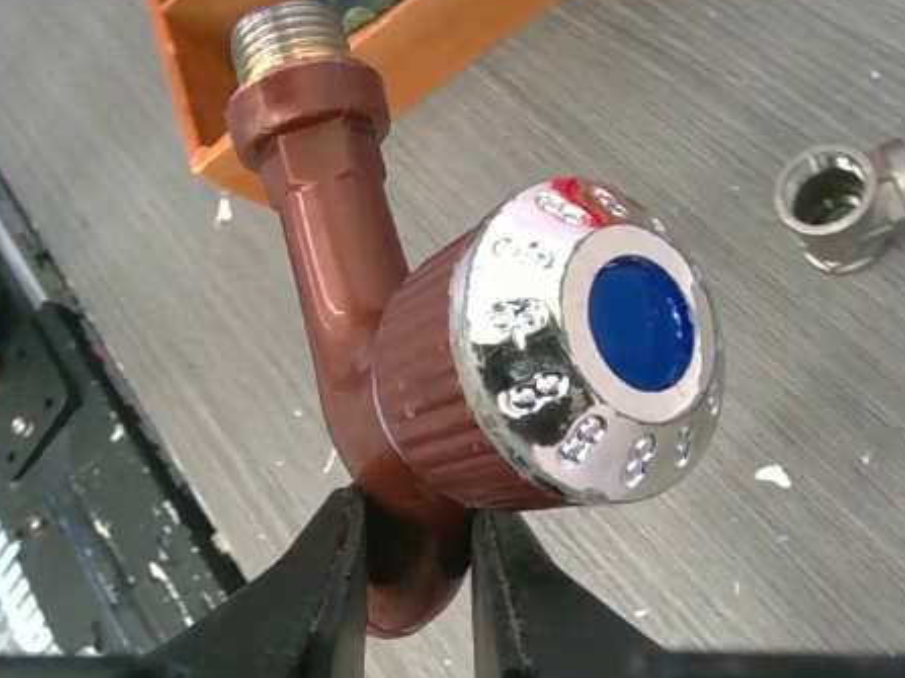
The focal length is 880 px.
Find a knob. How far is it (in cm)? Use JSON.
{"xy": [545, 373], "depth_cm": 9.1}
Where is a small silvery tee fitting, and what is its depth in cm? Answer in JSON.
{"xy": [849, 193], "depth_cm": 24.3}
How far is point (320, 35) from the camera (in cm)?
14.1
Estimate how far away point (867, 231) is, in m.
0.24
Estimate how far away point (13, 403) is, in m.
0.47
